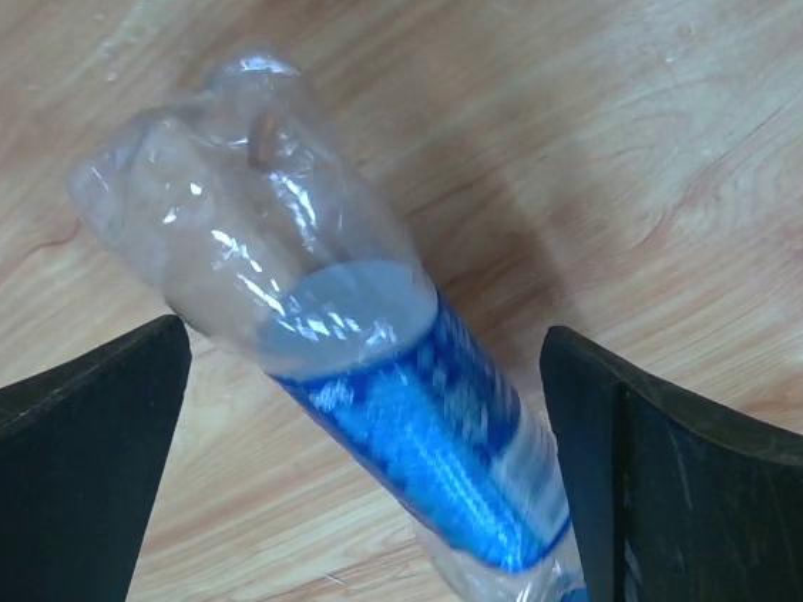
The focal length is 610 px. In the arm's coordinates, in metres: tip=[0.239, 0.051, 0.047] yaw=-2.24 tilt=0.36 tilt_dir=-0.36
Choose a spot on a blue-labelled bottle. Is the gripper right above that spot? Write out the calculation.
Blue-labelled bottle: pixel (218, 195)
Spot straight below the gripper: (362, 330)
Offset right in the image: about -0.024 m
Offset up in the image: about 0.041 m
Image right, in the arm's axes = (cos(yaw), sin(yaw)) = (cos(-2.24), sin(-2.24)) = (-0.620, -0.784)
Image up, in the arm's axes = (-sin(yaw), cos(yaw)) = (0.784, -0.620)
Move = offset right * image right + offset up * image up = -0.024 * (-0.620, -0.784) + 0.041 * (0.784, -0.620) = (0.047, -0.007) m
Goal = tip + move = (0.239, 0.051) + (0.047, -0.007) = (0.286, 0.044) m
Length of the move = sqrt(0.047^2 + (-0.007)^2) = 0.048 m
Lined up (within 0.02 m)? 0.048 >= 0.02, so no
